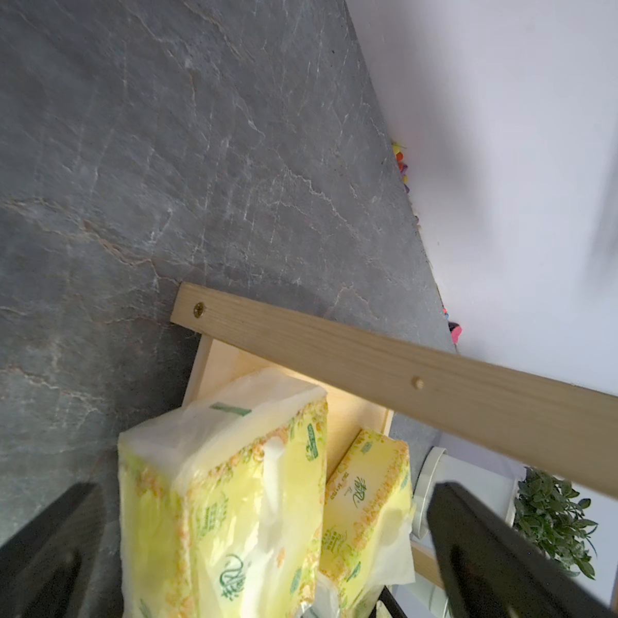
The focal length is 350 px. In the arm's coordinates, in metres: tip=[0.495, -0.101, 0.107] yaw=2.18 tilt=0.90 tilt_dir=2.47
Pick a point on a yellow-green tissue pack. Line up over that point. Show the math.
Yellow-green tissue pack: at (222, 473)
Where the gripper would land: (192, 456)
Gap right in the image ≈ 0.009 m
Gap up in the image ≈ -0.010 m
Image right, in the arm's axes = (cos(yaw), sin(yaw)) = (cos(2.18), sin(2.18)) = (-0.572, 0.820)
Image up, in the arm's axes = (-sin(yaw), cos(yaw)) = (-0.820, -0.572)
Move = gap right · image right + gap up · image up = 0.009 · (-0.572, 0.820) + (-0.010) · (-0.820, -0.572) = (0.003, 0.013) m
Goal = tip + move = (0.495, -0.101) + (0.003, 0.013) = (0.498, -0.088) m
Length of the move = √(0.003² + 0.013²) = 0.013 m
Lined up already (within 0.02 m)? 0.013 < 0.02, so yes
